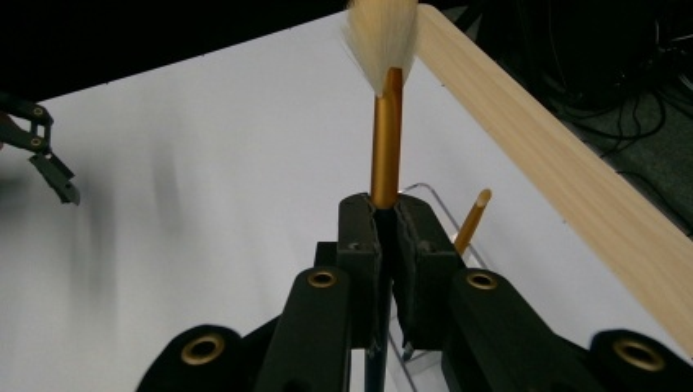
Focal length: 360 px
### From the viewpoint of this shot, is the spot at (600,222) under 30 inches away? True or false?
true

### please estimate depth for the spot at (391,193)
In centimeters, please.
~9.5 centimeters

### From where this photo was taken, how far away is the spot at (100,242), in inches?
~12.9 inches

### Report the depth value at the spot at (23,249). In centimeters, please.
~33.0 centimeters

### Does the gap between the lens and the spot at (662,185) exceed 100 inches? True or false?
false

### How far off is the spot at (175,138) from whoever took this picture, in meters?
~0.392 meters

